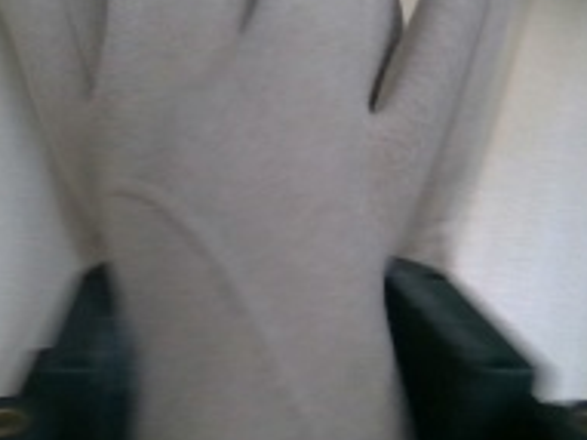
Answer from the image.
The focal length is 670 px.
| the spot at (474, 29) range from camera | 5.3 inches |
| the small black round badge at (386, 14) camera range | no small black round badge visible |
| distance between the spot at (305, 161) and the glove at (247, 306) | 1.0 inches |
